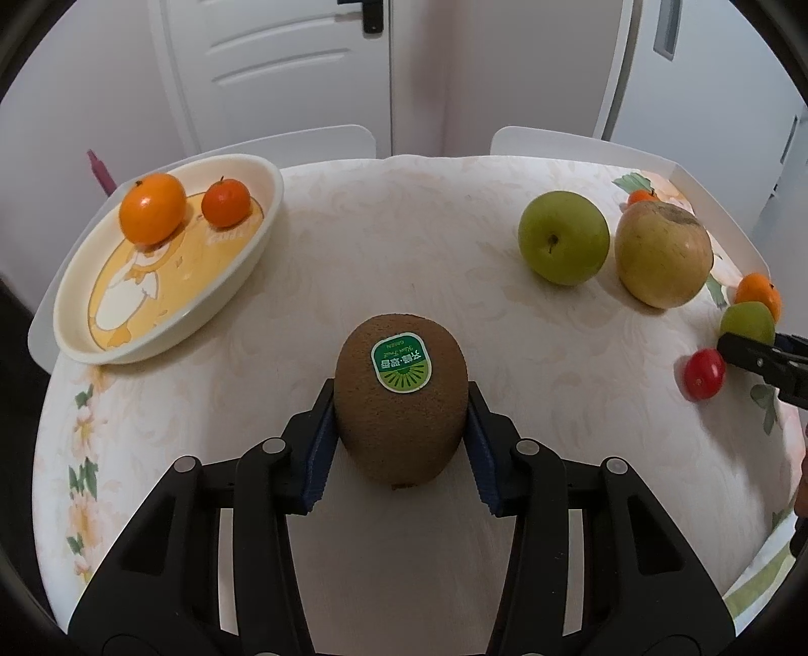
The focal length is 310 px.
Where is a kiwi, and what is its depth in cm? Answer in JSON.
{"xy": [402, 390], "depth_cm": 9.2}
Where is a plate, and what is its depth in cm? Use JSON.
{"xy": [141, 313], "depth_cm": 14.8}
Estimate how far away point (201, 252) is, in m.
0.179
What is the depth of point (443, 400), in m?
0.094
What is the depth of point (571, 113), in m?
0.330
